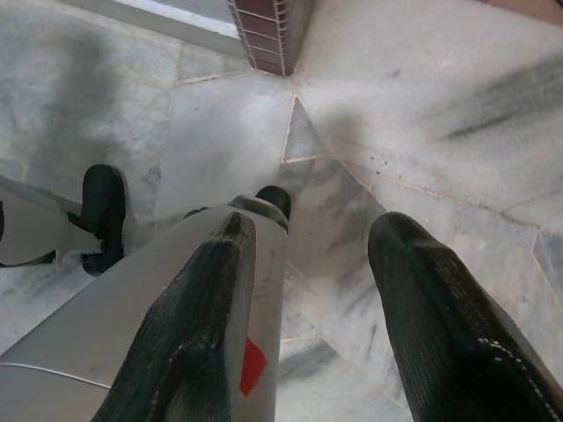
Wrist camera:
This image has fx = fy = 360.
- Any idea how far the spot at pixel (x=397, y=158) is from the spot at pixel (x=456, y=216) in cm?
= 14.7
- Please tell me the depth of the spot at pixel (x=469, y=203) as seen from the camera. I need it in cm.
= 62.3
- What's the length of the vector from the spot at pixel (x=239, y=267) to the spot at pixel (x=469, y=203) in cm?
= 64.6
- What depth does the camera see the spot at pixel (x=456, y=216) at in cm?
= 62.7
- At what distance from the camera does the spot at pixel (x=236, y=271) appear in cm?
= 7.2
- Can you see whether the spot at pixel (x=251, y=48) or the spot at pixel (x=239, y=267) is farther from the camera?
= spot at pixel (x=251, y=48)
